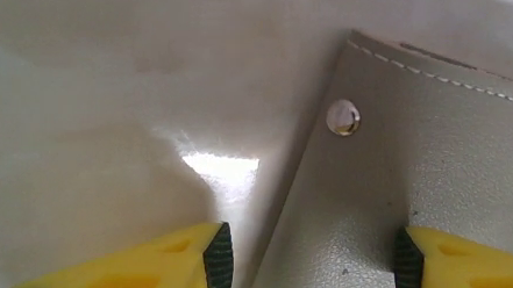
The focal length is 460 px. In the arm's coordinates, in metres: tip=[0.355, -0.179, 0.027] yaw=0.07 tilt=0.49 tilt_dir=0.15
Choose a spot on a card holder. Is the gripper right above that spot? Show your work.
Card holder: at (471, 170)
Where the gripper would land: (314, 247)
Offset right in the image: about 0.028 m
Offset up in the image: about 0.017 m
Image right, in the arm's axes = (cos(yaw), sin(yaw)) = (cos(0.07), sin(0.07)) = (0.998, 0.070)
Image up, in the arm's axes = (-sin(yaw), cos(yaw)) = (-0.070, 0.998)
Move = offset right * image right + offset up * image up = 0.028 * (0.998, 0.070) + 0.017 * (-0.070, 0.998) = (0.027, 0.019) m
Target = tip + move = (0.355, -0.179) + (0.027, 0.019) = (0.382, -0.160) m
Length of the move = sqrt(0.027^2 + 0.019^2) = 0.033 m
Lined up (within 0.02 m)? 0.033 >= 0.02, so no
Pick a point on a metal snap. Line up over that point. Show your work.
Metal snap: at (342, 116)
Where the gripper would land: (314, 247)
Offset right in the image: about 0.007 m
Offset up in the image: about 0.028 m
Image right, in the arm's axes = (cos(yaw), sin(yaw)) = (cos(0.07), sin(0.07)) = (0.998, 0.070)
Image up, in the arm's axes = (-sin(yaw), cos(yaw)) = (-0.070, 0.998)
Move = offset right * image right + offset up * image up = 0.007 * (0.998, 0.070) + 0.028 * (-0.070, 0.998) = (0.005, 0.028) m
Target = tip + move = (0.355, -0.179) + (0.005, 0.028) = (0.360, -0.151) m
Length of the move = sqrt(0.005^2 + 0.028^2) = 0.028 m
Lined up already (within 0.02 m)? 0.028 >= 0.02, so no
